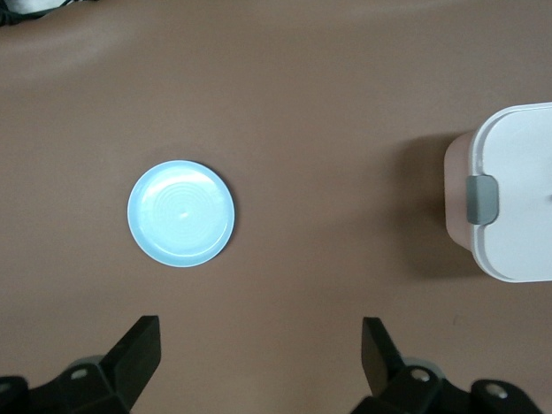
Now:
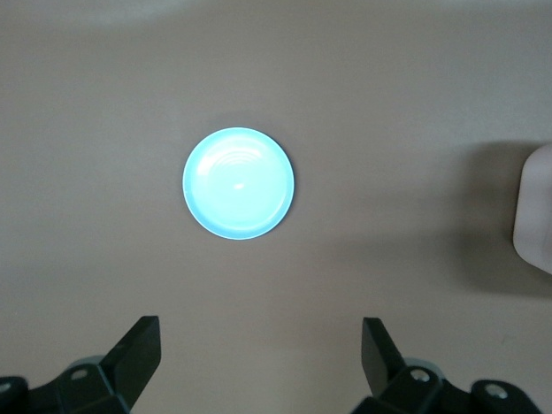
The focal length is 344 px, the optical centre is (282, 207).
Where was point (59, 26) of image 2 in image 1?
out of view
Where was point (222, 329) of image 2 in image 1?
[190, 353]
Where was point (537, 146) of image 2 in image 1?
[454, 137]
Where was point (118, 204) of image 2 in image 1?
[70, 250]
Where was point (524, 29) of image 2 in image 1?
[423, 32]
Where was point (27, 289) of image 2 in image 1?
out of view
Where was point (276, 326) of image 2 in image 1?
[241, 342]
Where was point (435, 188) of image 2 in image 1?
[368, 189]
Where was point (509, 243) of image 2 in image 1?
[445, 230]
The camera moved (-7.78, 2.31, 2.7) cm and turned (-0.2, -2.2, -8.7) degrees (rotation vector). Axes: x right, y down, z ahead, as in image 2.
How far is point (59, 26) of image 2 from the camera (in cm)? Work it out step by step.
Match in image 1: out of view, so can't triangulate
Estimated depth ≈ 57.8 cm
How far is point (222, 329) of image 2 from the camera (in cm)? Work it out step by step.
Match in image 1: (190, 353)
Lens distortion: small
Without the rotation = (190, 353) rotated by (0.2, 2.2, 8.7) degrees = (183, 336)
Disparity in x = 183 - 222 = -39 px
Pixels from centre = 183 - 282 = -99 px
Depth = (focal length × move right - pixels from centre × move ahead) / disparity = (344 × (-7.78) - (-99) × 2.7) / (-39) = (-2676.32 - (-267.3)) / (-39) = -2409.02 / (-39) = 61.8 cm
